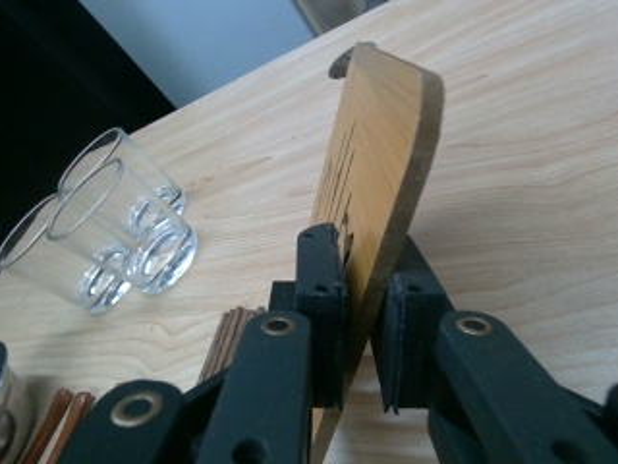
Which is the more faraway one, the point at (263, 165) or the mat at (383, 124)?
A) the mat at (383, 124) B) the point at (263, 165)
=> B
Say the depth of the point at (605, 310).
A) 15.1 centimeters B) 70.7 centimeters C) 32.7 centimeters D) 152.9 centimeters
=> A
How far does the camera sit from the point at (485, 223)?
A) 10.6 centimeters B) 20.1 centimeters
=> B
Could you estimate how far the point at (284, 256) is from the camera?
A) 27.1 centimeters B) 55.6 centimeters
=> A
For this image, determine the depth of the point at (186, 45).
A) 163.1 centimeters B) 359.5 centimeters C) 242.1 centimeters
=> A
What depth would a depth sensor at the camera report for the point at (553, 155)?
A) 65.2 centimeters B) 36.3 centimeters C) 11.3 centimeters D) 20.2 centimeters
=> D
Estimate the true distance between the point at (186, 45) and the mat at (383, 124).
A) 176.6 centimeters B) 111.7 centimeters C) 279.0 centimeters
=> A
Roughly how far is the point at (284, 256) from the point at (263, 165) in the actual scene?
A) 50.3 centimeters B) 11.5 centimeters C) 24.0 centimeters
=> B
